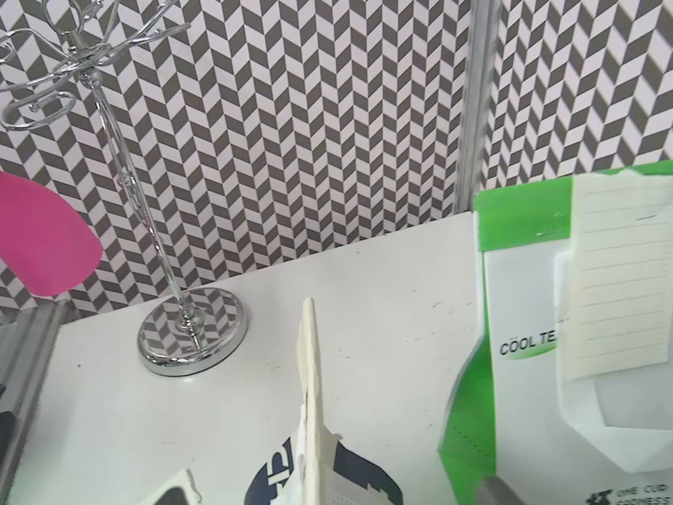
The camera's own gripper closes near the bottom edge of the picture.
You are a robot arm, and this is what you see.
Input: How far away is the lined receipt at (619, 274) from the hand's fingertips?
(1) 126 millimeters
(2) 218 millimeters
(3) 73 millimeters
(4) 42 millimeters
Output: 2
